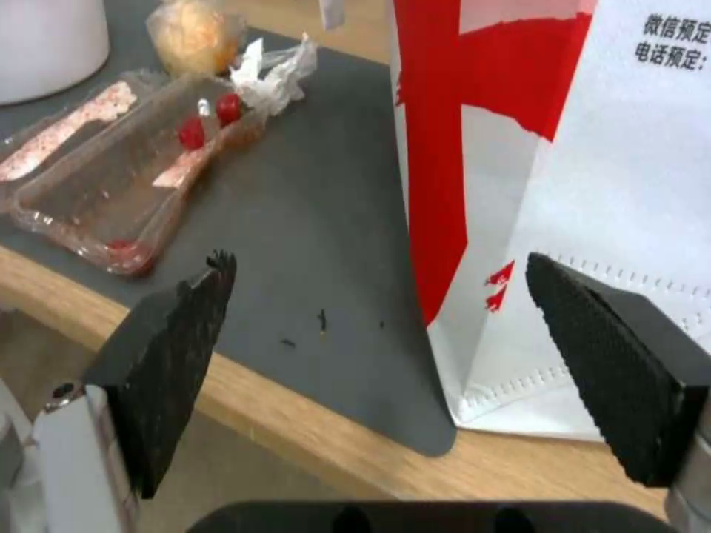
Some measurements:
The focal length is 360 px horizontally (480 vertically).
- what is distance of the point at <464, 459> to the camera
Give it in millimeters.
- Approx. 196 millimeters.
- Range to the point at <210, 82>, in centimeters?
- Approx. 36.4 centimeters.
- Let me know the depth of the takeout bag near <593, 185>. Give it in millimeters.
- Approx. 131 millimeters.
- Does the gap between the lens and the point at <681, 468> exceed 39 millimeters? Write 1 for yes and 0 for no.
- 1
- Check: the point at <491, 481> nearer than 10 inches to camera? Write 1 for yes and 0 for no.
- 1
